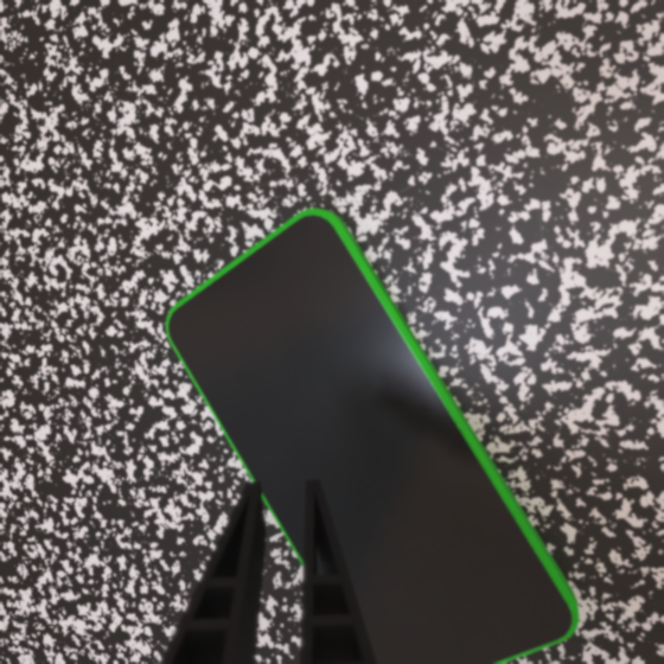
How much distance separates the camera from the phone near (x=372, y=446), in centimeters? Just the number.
17.6

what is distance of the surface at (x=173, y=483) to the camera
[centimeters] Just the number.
21.0

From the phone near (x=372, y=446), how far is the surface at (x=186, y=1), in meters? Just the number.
0.152

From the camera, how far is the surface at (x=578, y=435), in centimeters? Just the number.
16.6

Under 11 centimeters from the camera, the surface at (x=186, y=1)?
No.

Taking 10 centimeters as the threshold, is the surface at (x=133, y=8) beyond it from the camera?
Yes.

